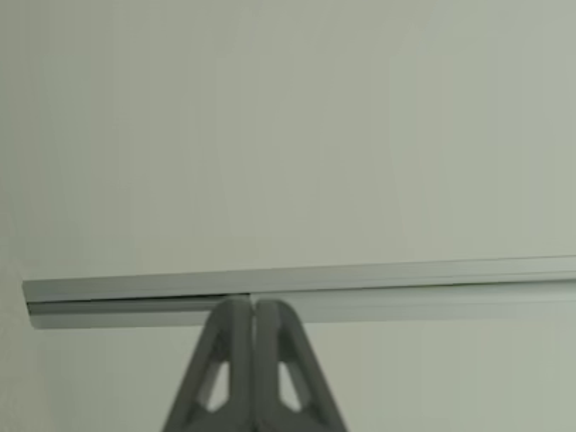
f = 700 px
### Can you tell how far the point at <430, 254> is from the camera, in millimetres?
Around 717 mm

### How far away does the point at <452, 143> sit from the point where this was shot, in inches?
Around 27 in

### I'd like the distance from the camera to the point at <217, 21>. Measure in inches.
Around 25 in

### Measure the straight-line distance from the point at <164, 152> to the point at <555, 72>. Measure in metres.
Around 0.37 m

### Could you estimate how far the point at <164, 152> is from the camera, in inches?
Around 27 in

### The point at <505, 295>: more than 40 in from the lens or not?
No

